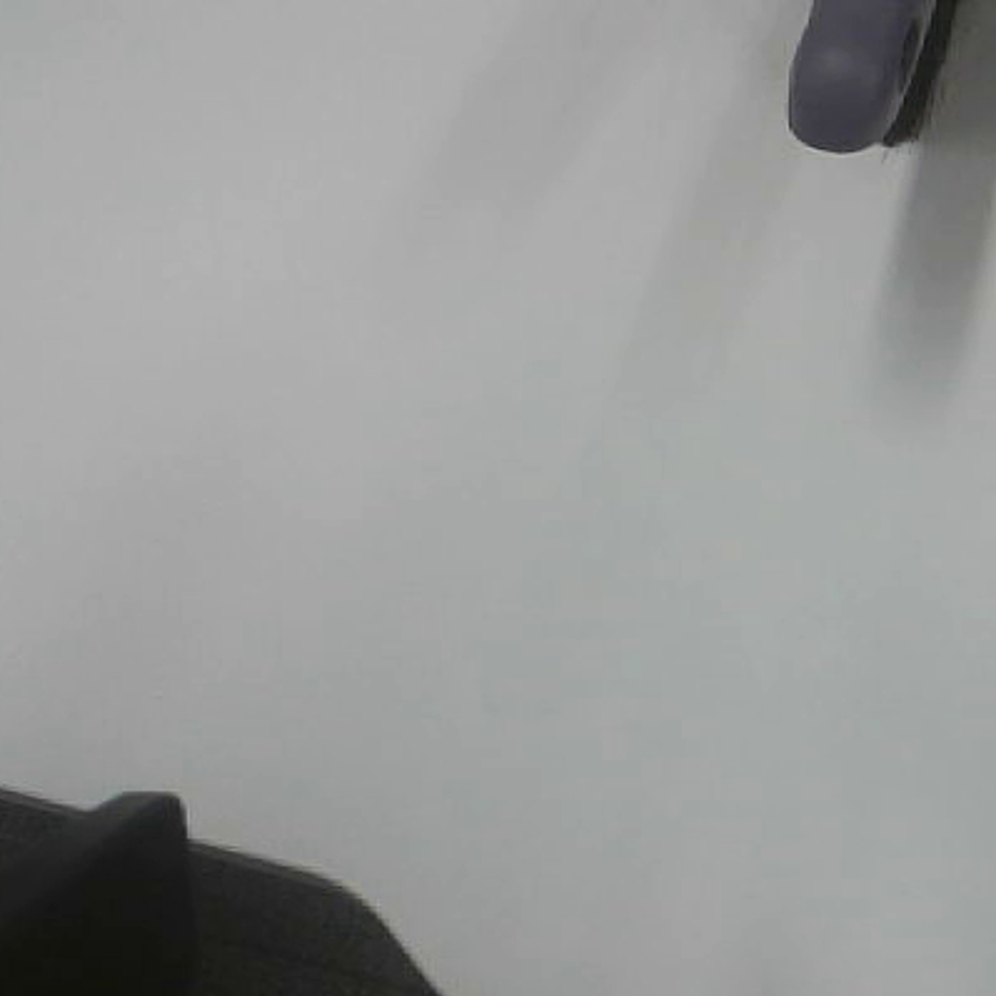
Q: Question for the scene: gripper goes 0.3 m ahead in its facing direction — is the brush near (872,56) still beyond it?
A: no
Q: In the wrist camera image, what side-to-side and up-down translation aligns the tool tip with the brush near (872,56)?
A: right: 0.049 m, up: 0.077 m
